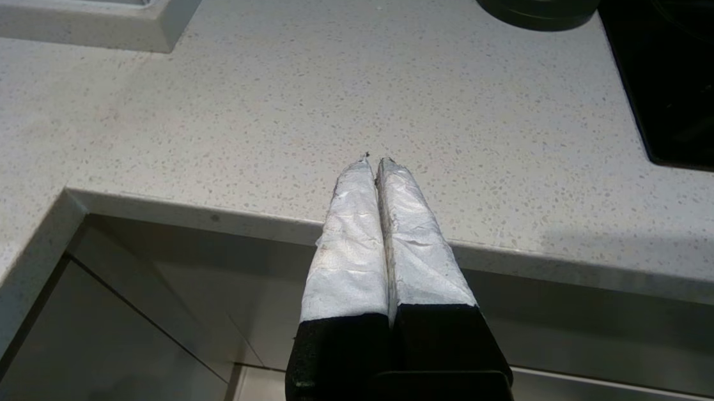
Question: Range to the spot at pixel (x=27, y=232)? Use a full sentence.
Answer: Relative to the camera, the spot at pixel (x=27, y=232) sits at a depth of 30.5 cm.

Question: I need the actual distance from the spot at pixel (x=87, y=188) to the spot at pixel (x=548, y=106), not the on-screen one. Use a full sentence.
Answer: The vector from the spot at pixel (x=87, y=188) to the spot at pixel (x=548, y=106) has a length of 41.6 cm.

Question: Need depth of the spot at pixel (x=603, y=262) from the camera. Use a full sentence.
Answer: From the lens, the spot at pixel (x=603, y=262) is about 31.5 cm away.

